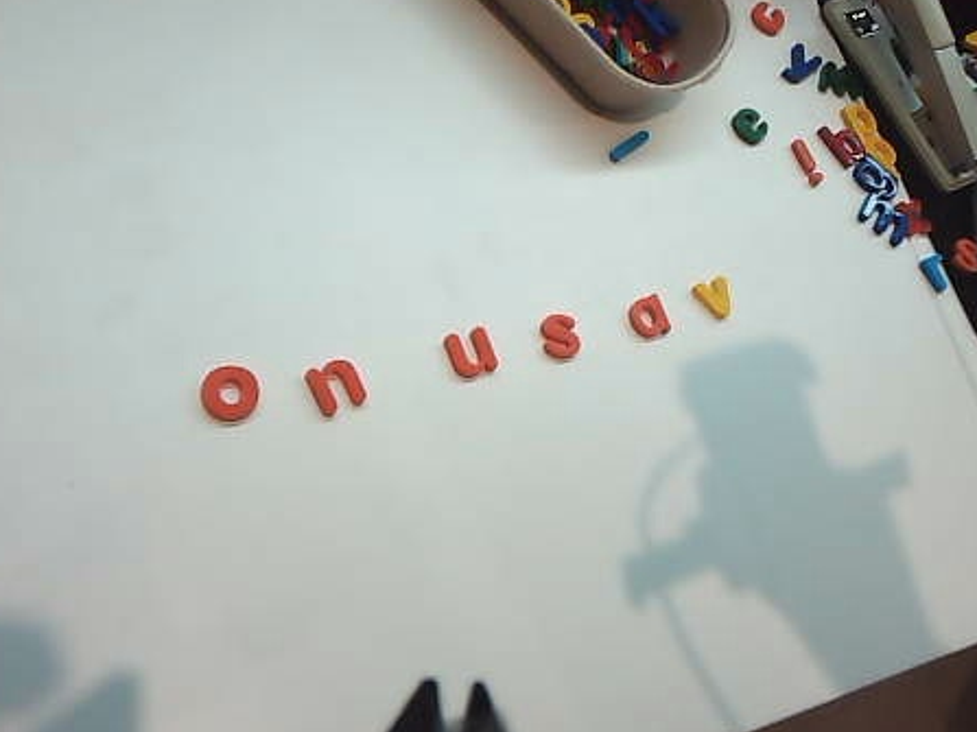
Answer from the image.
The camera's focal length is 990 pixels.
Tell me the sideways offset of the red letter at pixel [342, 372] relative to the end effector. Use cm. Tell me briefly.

Just about 9.1 cm left.

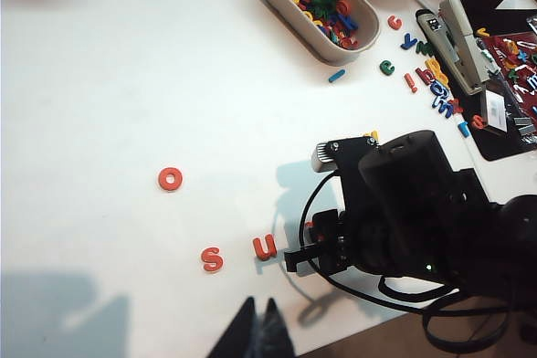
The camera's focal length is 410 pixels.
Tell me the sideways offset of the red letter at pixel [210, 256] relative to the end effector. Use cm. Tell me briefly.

Just about 8.5 cm left.

